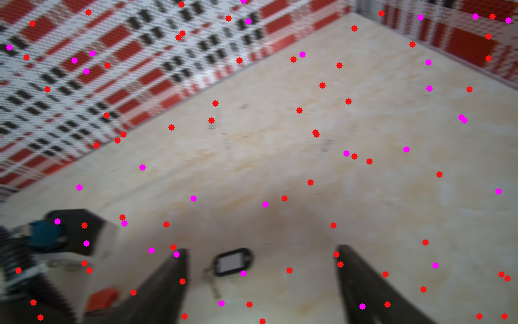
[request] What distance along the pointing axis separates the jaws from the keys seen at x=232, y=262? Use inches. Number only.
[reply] 3
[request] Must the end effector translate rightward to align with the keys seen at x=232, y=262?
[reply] No.
